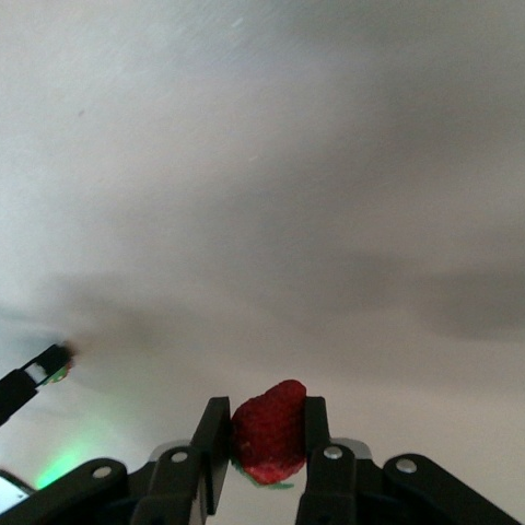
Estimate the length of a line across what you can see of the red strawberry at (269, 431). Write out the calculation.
Actual size ≈ 3.1 cm
Edge pixels: (269, 391), (269, 483)
Size in pixels = 483 - 391 = 92 px
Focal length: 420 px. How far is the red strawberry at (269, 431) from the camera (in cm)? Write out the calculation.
Distance = focal length · actual size / size in pixels = 420 · 3.1 / 92 = 14.2 cm
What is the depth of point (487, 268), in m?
0.182
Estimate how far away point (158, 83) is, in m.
0.195
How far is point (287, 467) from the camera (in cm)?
14.3
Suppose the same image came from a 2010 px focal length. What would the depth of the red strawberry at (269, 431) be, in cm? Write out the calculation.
Distance = focal length · actual size / size in pixels = 2010 · 3.1 / 92 = 67.7 cm
